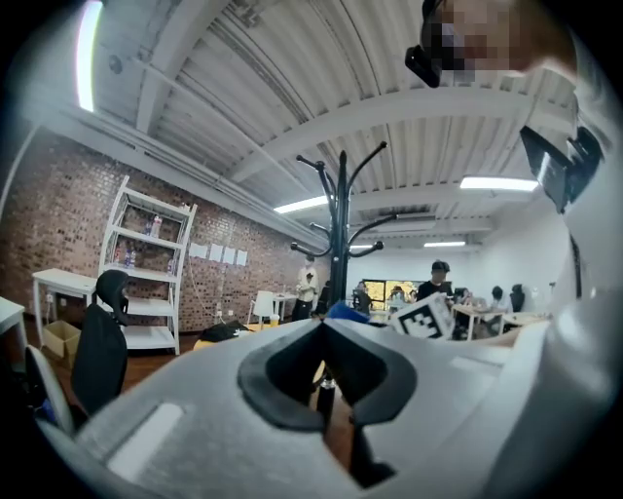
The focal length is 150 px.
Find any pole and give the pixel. column 340, row 234
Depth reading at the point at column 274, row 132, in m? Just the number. 1.48
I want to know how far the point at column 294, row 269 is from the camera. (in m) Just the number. 3.92
